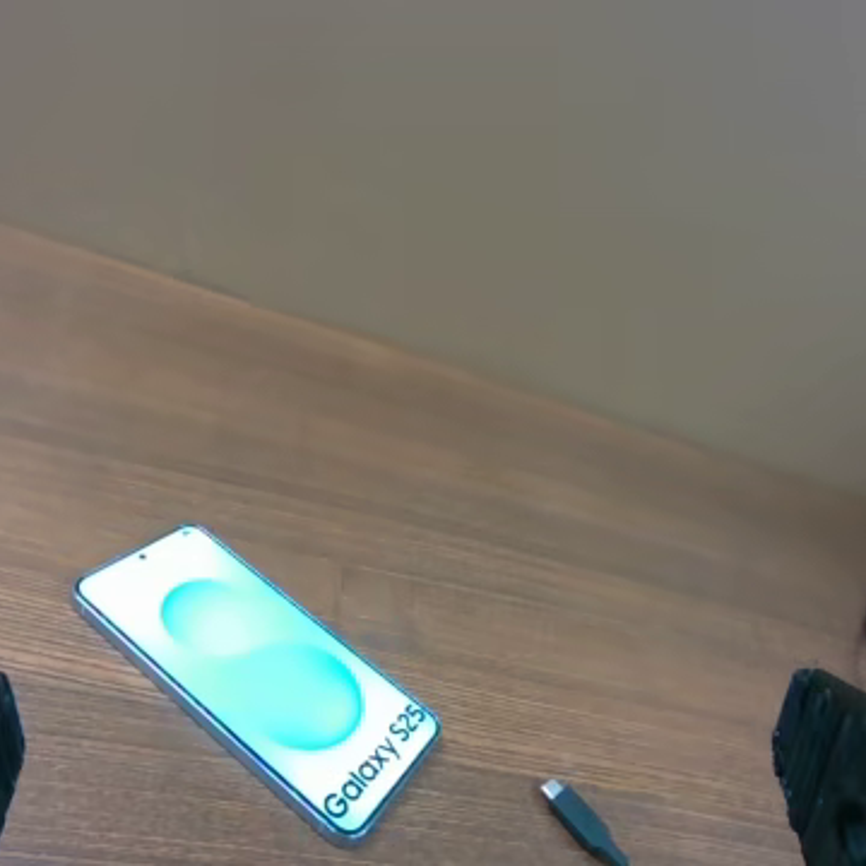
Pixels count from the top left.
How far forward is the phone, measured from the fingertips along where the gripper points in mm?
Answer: Looks like 153 millimetres.
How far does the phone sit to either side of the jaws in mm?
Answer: Around 39 millimetres to the left.
